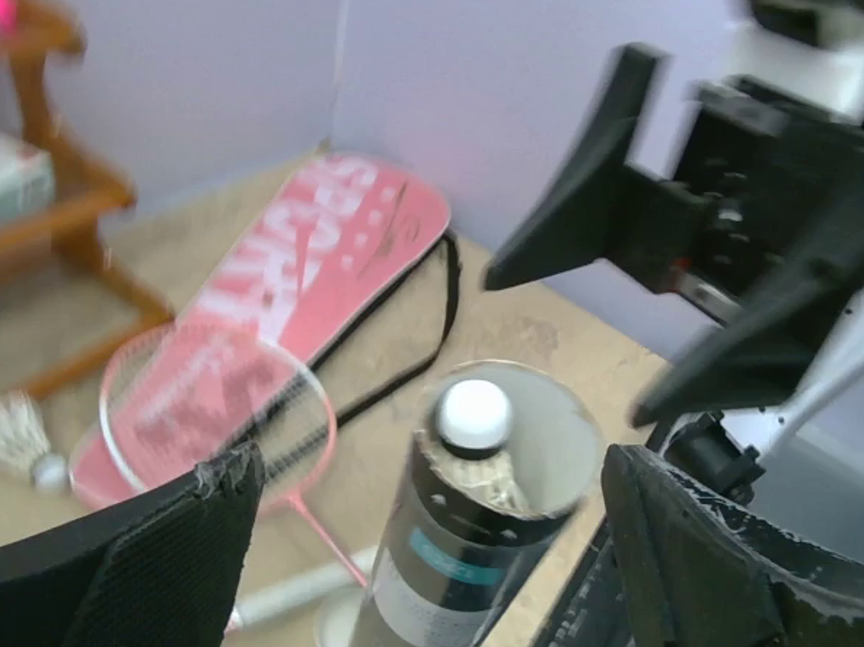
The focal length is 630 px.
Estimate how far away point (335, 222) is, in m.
0.88
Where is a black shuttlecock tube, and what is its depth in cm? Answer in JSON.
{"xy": [464, 547], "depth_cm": 21.5}
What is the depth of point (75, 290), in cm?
70.3
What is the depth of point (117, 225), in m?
0.80
